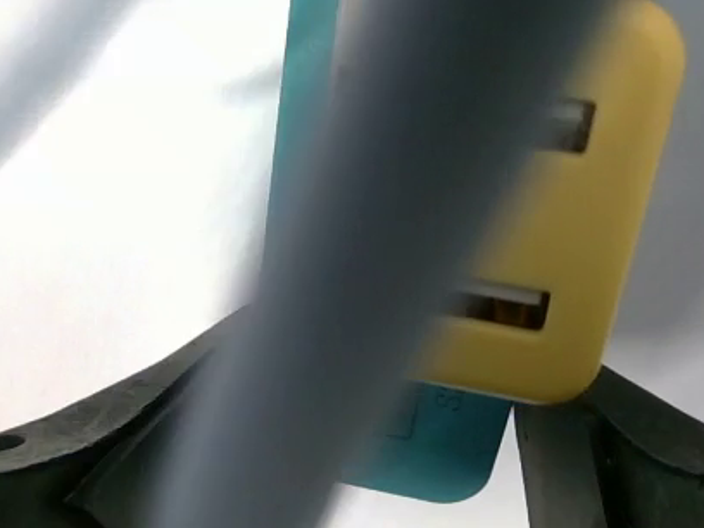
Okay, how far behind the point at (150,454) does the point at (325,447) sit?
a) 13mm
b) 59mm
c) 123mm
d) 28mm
d
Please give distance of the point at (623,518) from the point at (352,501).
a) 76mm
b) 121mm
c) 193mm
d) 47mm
b
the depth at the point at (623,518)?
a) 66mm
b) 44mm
a
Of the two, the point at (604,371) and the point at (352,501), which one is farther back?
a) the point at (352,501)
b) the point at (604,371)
a
